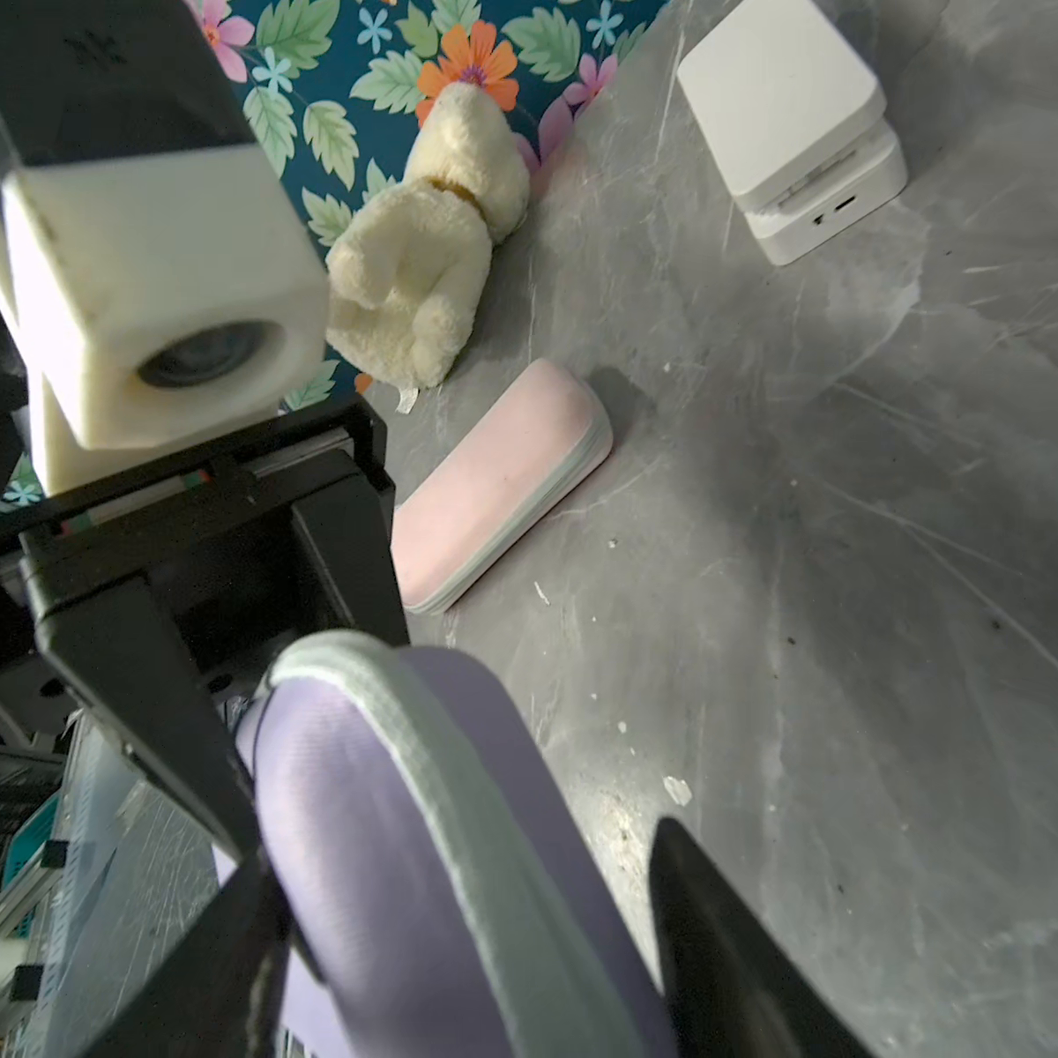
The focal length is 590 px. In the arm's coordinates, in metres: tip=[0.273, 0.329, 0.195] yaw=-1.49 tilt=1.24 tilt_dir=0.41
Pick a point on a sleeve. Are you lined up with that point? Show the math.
Sleeve: at (406, 823)
Where the gripper would land if lowered straight down: (822, 933)
Error right in the picture ≈ 0.016 m (as if seen from straight overhead; perspective puts the point's pixel left of the landing spot)
Error up in the picture ≈ -0.002 m
Picture right, in the arm's axes = (cos(yaw), sin(yaw)) = (cos(-1.49), sin(-1.49)) = (0.081, -0.997)
Picture up, in the arm's axes = (-sin(yaw), cos(yaw)) = (0.997, 0.081)
Move = error right * picture right + error up * picture up = 0.016 * (0.081, -0.997) + (-0.002) * (0.997, 0.081) = (-0.001, -0.016) m
New position = tip + move = (0.273, 0.329) + (-0.001, -0.016) = (0.272, 0.313) m
Distance to move = sqrt((-0.001)^2 + (-0.016)^2) = 0.016 m
Lined up (within 0.02 m)? 0.016 < 0.02, so yes
